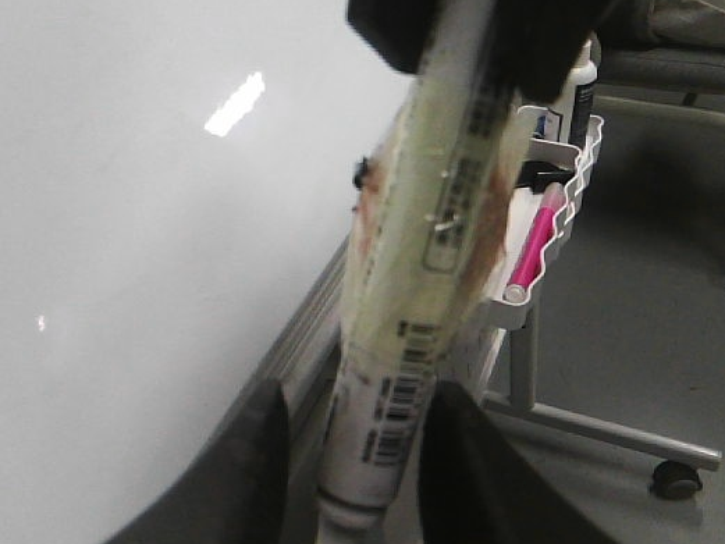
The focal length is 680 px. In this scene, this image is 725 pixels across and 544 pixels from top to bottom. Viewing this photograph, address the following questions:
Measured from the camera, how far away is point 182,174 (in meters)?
0.250

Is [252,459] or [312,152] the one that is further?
[312,152]

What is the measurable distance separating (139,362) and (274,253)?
0.068 m

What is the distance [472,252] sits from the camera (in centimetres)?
9.9

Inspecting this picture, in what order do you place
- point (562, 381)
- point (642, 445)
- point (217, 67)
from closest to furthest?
point (217, 67)
point (642, 445)
point (562, 381)

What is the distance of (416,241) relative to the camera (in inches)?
3.73

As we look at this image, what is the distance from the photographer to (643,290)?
1415 millimetres

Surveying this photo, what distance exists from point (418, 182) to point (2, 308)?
0.156 metres

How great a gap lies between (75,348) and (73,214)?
0.043 m

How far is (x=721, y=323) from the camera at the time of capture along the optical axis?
134.1 cm

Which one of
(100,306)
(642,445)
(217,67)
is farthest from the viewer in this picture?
(642,445)

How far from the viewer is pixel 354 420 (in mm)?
107

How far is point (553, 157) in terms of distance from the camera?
59.3 centimetres

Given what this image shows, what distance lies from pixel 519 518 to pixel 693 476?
1.202 metres

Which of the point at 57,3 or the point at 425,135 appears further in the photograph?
the point at 57,3

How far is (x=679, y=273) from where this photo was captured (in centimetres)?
143.7

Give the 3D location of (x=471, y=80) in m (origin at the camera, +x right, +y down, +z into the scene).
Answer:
(0.014, -0.025, 0.090)

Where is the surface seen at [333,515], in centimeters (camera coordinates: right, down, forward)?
(-0.5, 3.9, 11.2)

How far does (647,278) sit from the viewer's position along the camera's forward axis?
1.434 meters

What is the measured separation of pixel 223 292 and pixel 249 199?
4.1 centimetres

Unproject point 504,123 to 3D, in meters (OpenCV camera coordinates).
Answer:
(0.019, -0.020, 0.093)

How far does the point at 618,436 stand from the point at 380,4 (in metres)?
1.194

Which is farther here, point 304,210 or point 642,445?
point 642,445
